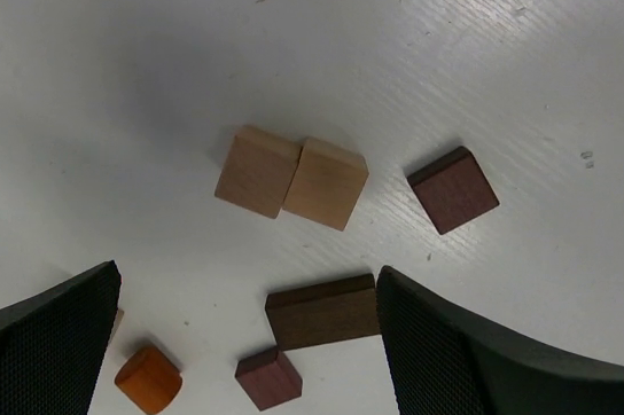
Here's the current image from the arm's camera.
**If the orange cylinder at pixel (148, 378) were pushed directly away from the tan block at pixel (332, 173), would it move to the left or right in the image?**
Left

**In standard pixel coordinates, does the small dark red-brown cube at pixel (454, 193) have a larger x-coordinate than the dark brown block at pixel (332, 311)?**
Yes

**Which of the orange cylinder at pixel (148, 378) or the dark brown block at pixel (332, 311) sits with a smaller gap to the image's upper border?**
The dark brown block

**Which way, left or right in the image, would the small dark red-brown cube at pixel (454, 193) be shoved if the tan block at pixel (332, 173) were pushed straight into it?**
Right

**If the camera image were accidentally flipped horizontally once, which side of the gripper would the orange cylinder at pixel (148, 378) be on, left or right?**
Right

**If a banner gradually covered the image from the top down, which of the tan block at pixel (332, 173) or the orange cylinder at pixel (148, 378) would be hidden first?**
The tan block

